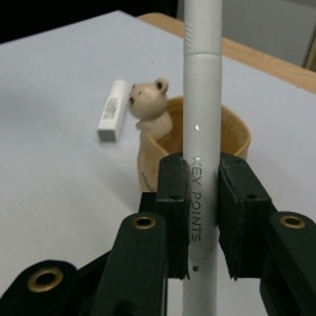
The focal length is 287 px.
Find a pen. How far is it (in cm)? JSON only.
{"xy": [202, 132], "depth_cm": 9.2}
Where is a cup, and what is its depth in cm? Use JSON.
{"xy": [232, 140], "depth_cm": 21.1}
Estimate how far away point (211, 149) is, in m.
0.092
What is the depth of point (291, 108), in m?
0.347
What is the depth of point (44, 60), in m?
0.433
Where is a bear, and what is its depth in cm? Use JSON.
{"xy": [148, 100], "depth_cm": 18.0}
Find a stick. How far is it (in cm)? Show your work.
Position in the image: (113, 111)
Endpoints: (103, 109), (123, 114)
Span in pixels = √((123 - 103)² + (114 - 109)²) = 21 px
Actual span ≈ 2.2 cm
Depth = focal length × actual span / span in pixels = 287 × 2.2 / 21 = 30.1 cm
